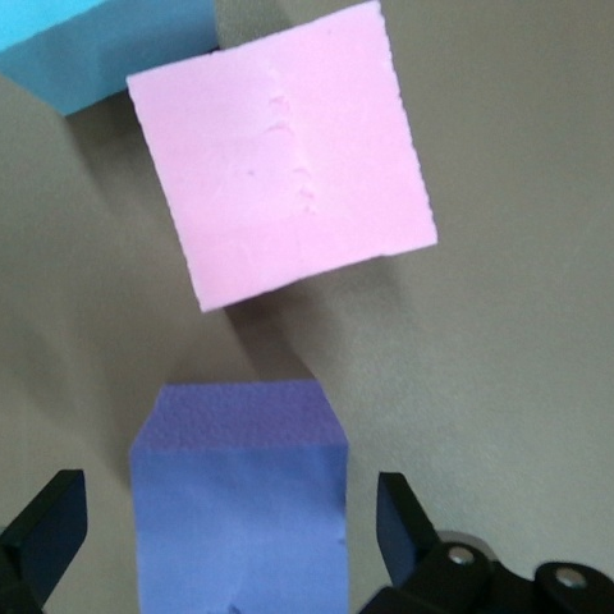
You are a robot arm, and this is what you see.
> Sweeping across the picture rightward, which of the light blue block at (81, 44) or the pink block at (284, 168) gets touched last?
The pink block.
> If you stood beside the camera facing the same way as the lens, which side is the light blue block at (81, 44) on, right or left?
Left.
